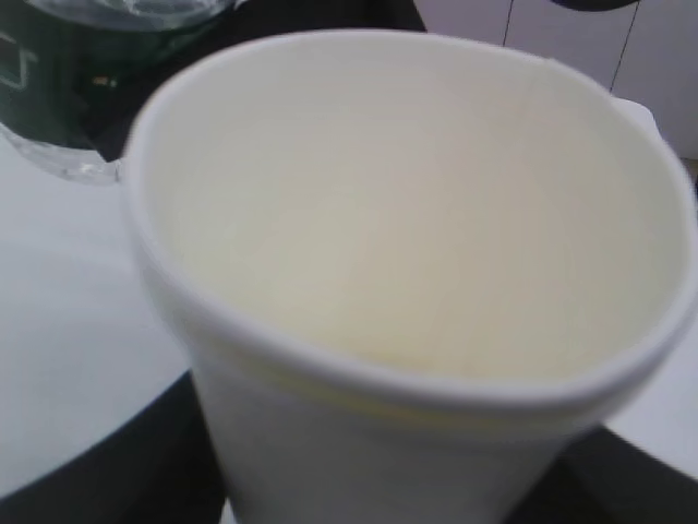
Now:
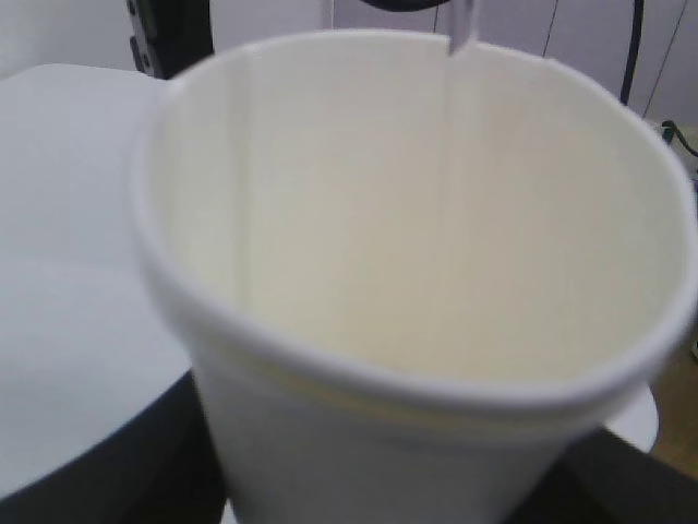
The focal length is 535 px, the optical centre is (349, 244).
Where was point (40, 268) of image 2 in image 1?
[133, 227]
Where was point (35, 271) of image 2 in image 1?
[128, 230]
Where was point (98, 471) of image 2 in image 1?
on the gripper
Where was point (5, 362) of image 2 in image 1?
[103, 313]
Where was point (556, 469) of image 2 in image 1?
on the gripper
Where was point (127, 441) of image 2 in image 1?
on the gripper
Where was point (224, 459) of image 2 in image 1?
on the gripper
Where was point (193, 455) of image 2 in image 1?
on the gripper
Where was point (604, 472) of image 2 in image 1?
on the gripper
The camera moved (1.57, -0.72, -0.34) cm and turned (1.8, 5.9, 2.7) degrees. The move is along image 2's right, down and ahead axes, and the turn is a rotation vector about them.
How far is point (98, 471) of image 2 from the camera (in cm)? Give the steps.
Match in image 1: it moves with the camera, so can't triangulate
Estimated depth ~ 7.3 cm
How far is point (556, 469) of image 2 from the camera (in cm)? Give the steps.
Match in image 1: it moves with the camera, so can't triangulate
Estimated depth ~ 7.3 cm
